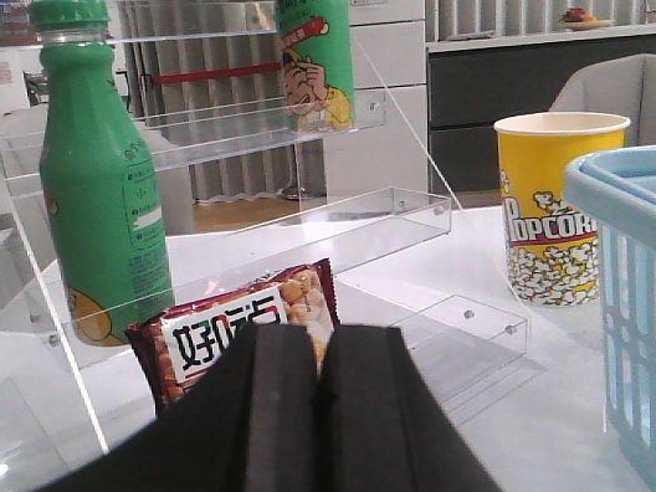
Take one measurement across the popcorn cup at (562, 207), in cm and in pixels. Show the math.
Actual span ≈ 19.7 cm
Edges: (562, 112), (562, 305)
Span in the image = 305 − 112 = 193 px
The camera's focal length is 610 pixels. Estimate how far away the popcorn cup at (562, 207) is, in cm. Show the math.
Distance = focal length × actual span / span in the image = 610 × 19.7 / 193 = 62.3 cm
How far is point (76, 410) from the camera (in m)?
0.504
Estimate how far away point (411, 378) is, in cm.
9.7
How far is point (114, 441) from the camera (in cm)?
45.4
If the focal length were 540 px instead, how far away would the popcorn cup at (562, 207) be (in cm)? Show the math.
Distance = focal length × actual span / span in the image = 540 × 19.7 / 193 = 55.1 cm
